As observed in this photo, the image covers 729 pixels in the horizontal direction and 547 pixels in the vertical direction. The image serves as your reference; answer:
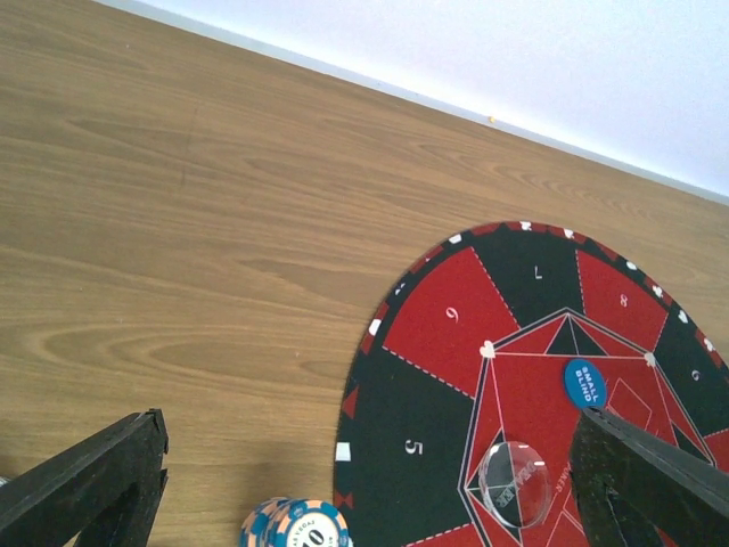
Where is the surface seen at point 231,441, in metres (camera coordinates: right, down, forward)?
(-0.082, 0.102, 0.279)

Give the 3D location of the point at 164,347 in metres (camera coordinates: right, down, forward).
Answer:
(-0.127, 0.044, 0.286)

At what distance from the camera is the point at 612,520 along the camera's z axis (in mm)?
81

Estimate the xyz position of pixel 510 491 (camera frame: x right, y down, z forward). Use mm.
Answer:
(111, 160, 333)

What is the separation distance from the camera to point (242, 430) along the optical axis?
284 mm

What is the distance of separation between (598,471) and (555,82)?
1.680 feet

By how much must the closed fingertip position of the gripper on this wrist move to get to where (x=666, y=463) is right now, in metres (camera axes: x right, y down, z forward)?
(0.046, -0.006, -0.028)

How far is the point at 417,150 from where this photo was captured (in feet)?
1.46

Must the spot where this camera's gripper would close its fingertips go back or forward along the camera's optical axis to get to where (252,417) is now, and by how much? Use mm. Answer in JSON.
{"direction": "forward", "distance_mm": 194}

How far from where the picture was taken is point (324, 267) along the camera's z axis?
0.35 m

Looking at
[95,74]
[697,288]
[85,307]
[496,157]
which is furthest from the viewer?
[697,288]

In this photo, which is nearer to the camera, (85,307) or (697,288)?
(85,307)

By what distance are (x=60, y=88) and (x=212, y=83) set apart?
112mm

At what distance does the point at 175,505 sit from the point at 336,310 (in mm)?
163

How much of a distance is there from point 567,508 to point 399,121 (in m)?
0.38

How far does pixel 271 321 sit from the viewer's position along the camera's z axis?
32.0cm

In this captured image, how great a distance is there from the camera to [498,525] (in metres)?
0.32

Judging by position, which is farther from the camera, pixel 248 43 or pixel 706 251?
pixel 706 251

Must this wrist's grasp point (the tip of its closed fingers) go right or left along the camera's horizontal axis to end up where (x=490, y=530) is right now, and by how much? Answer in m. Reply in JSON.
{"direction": "right", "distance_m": 0.091}

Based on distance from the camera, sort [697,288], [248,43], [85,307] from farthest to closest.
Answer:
[697,288], [248,43], [85,307]

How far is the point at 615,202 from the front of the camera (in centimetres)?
54.4

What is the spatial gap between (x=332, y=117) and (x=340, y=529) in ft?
1.11

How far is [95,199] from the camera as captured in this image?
0.31m

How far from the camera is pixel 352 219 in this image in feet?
1.25

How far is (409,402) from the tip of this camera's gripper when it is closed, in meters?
0.25

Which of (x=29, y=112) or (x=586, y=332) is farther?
(x=586, y=332)

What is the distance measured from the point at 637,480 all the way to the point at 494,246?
37.4 centimetres
